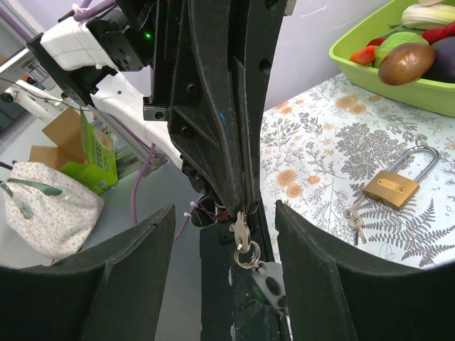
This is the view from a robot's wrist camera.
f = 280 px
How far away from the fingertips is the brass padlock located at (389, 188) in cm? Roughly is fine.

33

